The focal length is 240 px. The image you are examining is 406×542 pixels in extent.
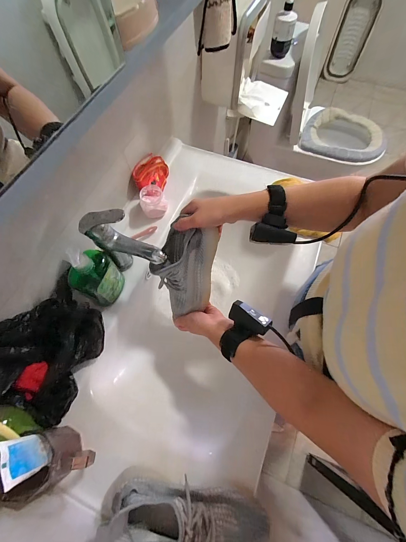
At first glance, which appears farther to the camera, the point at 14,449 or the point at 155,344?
the point at 155,344

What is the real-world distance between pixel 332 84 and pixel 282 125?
1.371 metres

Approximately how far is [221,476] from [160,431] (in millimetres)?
129

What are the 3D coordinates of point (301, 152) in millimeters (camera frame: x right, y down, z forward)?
(501, -600, 1232)

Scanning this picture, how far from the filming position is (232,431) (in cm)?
47.6

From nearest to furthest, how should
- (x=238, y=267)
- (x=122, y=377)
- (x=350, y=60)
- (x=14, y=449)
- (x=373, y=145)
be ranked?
1. (x=14, y=449)
2. (x=122, y=377)
3. (x=238, y=267)
4. (x=373, y=145)
5. (x=350, y=60)

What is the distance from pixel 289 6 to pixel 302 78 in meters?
0.249

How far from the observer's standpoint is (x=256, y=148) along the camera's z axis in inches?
49.67

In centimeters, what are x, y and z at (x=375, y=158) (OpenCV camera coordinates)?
(83.3, -54.2, 117.3)

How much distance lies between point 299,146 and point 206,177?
83.4cm

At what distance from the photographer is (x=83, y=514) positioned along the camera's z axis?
0.367 m

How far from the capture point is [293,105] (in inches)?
44.47

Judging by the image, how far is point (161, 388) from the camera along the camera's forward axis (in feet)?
1.753

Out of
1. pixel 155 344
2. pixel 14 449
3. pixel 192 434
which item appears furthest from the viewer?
pixel 155 344

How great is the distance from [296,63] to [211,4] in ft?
2.329

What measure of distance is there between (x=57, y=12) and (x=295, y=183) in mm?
1619

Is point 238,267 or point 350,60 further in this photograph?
point 350,60

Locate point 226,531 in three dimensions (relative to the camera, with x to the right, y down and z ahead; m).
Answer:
(0.034, 0.376, 0.351)

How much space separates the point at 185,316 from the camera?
1.670ft

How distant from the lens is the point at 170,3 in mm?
361

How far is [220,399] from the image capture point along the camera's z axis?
53.6cm

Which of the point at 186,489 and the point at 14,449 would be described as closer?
the point at 14,449

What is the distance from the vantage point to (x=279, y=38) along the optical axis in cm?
90.6
